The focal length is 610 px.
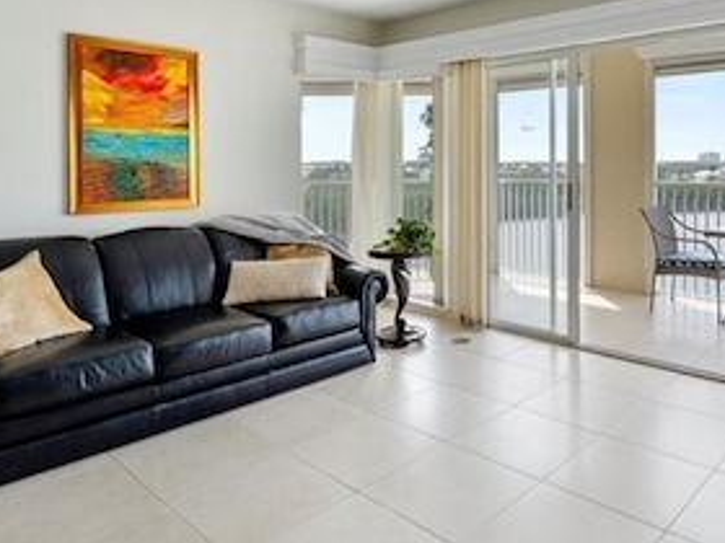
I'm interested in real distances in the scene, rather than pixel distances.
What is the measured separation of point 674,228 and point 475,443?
3.42m

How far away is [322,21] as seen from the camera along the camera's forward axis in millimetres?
4983

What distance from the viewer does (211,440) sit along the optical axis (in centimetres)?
324

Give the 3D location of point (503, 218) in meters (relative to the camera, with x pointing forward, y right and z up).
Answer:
(4.78, 1.17, 0.44)

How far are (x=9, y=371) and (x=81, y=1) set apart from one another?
2.26 m

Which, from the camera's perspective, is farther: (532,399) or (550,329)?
(550,329)

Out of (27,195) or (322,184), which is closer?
(27,195)

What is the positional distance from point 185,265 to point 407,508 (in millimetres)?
2229

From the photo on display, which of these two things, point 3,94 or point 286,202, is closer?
point 3,94

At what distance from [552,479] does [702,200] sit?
12.8 ft

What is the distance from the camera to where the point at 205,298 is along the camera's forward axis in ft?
13.6

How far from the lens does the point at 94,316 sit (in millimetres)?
3737

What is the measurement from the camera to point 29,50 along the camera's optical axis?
3.80m

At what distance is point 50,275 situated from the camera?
3647 mm

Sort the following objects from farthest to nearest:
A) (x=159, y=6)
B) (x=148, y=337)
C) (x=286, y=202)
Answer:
(x=286, y=202), (x=159, y=6), (x=148, y=337)

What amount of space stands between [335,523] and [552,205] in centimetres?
276

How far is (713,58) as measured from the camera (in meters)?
4.67

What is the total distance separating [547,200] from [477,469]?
230cm

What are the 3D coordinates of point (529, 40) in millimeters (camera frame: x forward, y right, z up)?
(4041, 1213, 1664)

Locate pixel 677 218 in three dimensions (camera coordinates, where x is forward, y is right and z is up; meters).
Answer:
(5.29, 2.97, 0.49)

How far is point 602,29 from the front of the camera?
3591 mm

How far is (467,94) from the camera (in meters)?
4.65

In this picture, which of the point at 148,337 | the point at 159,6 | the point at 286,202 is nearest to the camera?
the point at 148,337
